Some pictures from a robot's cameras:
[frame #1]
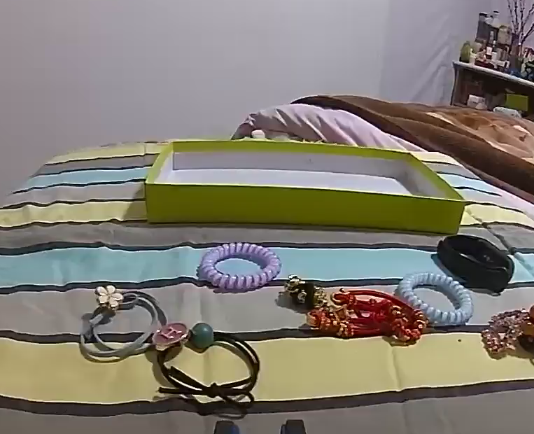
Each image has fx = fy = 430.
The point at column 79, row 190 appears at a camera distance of 429 mm.
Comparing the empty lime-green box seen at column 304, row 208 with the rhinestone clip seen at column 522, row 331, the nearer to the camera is the rhinestone clip.
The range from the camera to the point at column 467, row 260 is 305 mm.
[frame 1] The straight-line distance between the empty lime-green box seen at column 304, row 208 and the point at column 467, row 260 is 138 mm.
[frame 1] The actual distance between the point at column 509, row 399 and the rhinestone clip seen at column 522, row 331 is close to 56 mm.
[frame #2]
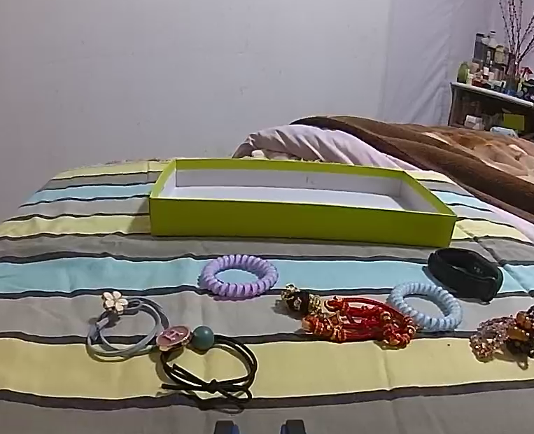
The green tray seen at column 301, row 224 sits 375 mm from the camera.
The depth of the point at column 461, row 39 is 2373 mm.
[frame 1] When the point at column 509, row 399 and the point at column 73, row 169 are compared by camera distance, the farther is the point at column 73, row 169.
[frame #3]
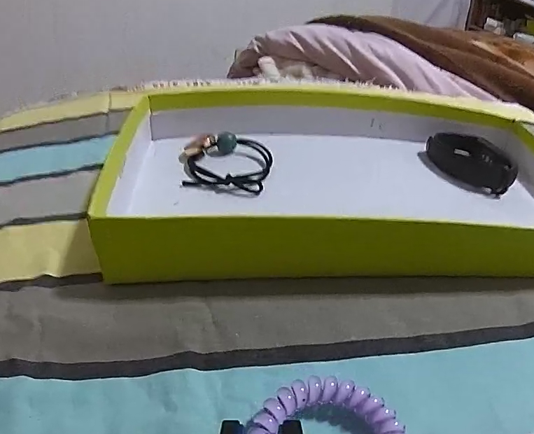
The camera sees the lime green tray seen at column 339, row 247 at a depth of 171 mm.
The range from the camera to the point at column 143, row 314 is 163 mm.
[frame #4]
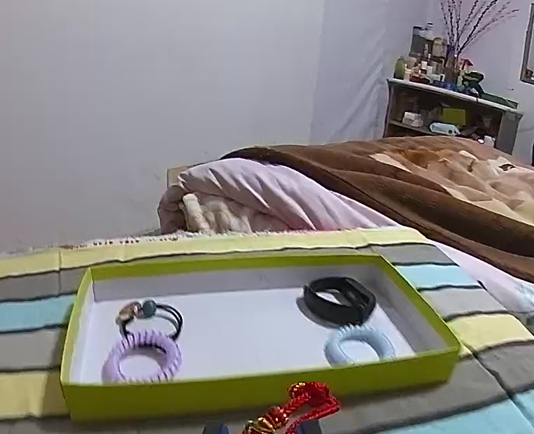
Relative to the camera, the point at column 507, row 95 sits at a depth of 2342 mm.
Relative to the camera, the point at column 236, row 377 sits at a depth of 243 mm.
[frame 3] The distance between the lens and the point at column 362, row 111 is 300 mm.
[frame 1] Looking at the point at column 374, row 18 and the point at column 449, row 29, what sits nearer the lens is the point at column 374, row 18.
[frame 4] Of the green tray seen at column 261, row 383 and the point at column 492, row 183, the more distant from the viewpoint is the point at column 492, row 183.
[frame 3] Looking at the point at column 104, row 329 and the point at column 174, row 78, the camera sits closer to the point at column 104, row 329.
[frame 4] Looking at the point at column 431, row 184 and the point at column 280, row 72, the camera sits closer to the point at column 431, row 184.
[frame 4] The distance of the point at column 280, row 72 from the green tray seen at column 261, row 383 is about 1709 mm.
